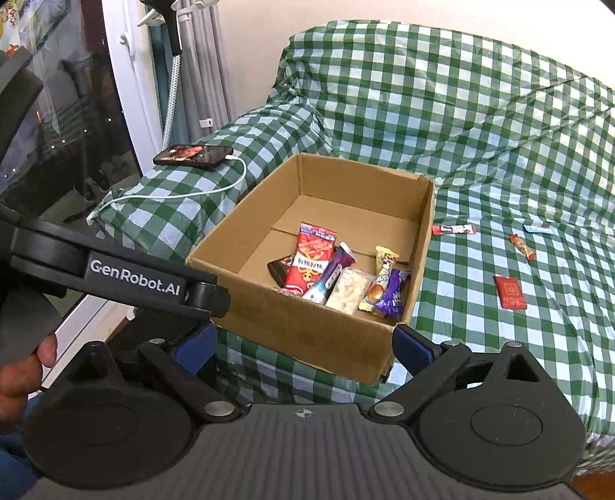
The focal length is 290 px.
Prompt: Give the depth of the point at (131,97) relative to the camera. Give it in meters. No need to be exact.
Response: 0.88m

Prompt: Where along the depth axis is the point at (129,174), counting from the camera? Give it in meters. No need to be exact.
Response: 1.08m

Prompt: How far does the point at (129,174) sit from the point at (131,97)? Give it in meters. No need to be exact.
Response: 0.35m

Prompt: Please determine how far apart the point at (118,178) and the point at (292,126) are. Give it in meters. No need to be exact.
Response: 0.91m

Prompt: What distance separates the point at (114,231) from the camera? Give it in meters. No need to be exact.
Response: 0.38m

